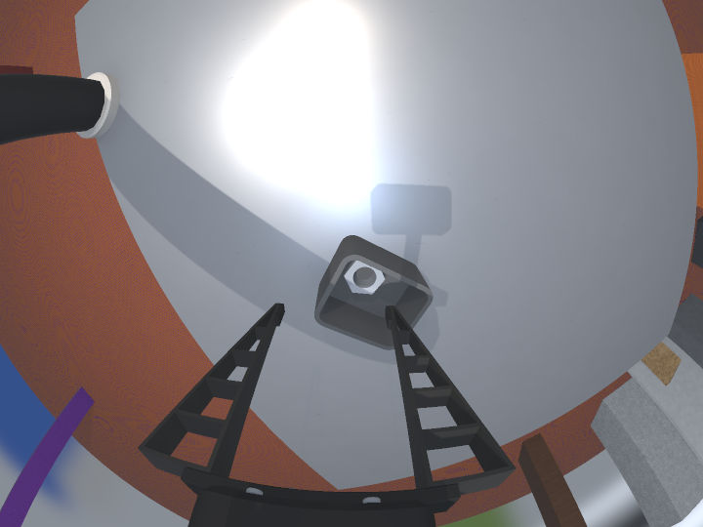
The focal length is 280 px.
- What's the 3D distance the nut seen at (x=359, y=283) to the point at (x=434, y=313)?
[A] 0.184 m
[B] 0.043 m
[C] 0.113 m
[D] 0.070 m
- [C]
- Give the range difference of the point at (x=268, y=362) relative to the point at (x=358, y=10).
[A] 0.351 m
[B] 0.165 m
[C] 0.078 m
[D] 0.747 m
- [B]
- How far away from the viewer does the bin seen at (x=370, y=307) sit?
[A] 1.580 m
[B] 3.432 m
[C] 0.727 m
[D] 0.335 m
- [D]
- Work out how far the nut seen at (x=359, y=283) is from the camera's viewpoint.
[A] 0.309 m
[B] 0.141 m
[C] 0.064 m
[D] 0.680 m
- [A]
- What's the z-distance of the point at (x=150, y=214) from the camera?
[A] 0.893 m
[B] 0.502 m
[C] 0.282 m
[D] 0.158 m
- [C]
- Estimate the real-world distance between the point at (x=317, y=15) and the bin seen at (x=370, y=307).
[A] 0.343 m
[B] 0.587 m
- [A]
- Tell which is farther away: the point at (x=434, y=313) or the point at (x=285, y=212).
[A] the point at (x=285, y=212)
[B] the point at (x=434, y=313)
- [B]
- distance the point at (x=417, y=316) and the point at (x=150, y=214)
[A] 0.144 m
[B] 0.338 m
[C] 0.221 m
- [B]
